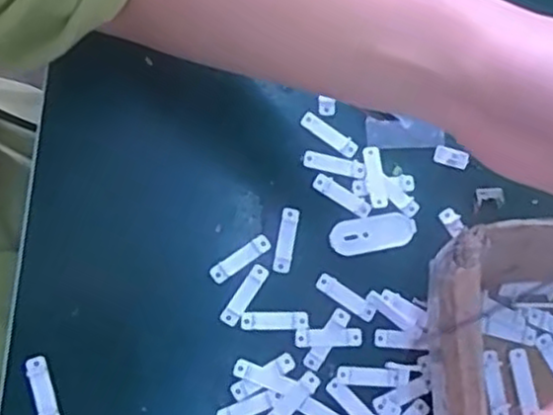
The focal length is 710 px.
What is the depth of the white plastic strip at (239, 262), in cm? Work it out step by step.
Endpoints: (212, 278), (268, 239)
Physical size ≈ 3.8 cm
Apparent size = √((268 - 212)² + (278 - 239)²) = 68 px
Depth = focal length × physical size / apparent size = 710 × 3.8 / 68 = 39.7 cm
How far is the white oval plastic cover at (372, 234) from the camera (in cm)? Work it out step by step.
Endpoints: (329, 241), (416, 226)
Physical size ≈ 5.1 cm
Apparent size = √((416 - 329)² + (241 - 226)²) = 88 px
Depth = focal length × physical size / apparent size = 710 × 5.1 / 88 = 41.1 cm
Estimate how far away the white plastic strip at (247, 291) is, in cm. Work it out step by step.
Endpoints: (263, 267), (225, 323)
Physical size ≈ 3.8 cm
Apparent size = √((263 - 225)² + (323 - 267)²) = 68 px
Depth = focal length × physical size / apparent size = 710 × 3.8 / 68 = 39.7 cm
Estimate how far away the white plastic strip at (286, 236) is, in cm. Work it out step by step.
Endpoints: (292, 208), (280, 273)
Physical size ≈ 3.8 cm
Apparent size = √((292 - 280)² + (273 - 208)²) = 66 px
Depth = focal length × physical size / apparent size = 710 × 3.8 / 66 = 40.9 cm
